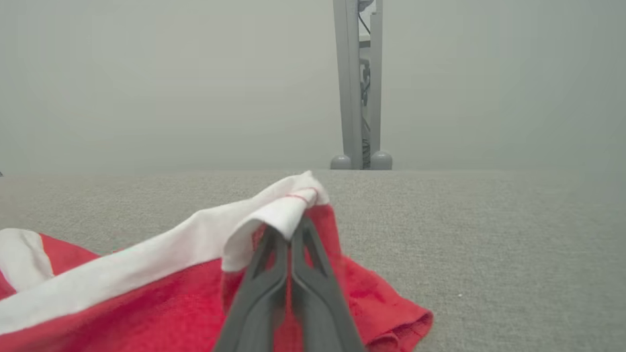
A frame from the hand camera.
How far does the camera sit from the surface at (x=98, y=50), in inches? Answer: 24.1
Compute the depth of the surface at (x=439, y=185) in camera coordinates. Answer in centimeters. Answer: 30.2
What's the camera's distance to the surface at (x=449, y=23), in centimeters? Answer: 50.8
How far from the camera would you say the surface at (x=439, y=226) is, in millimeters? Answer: 243
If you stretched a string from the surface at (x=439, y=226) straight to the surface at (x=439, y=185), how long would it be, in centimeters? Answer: 6.8
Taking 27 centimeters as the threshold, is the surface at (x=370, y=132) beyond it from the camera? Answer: yes
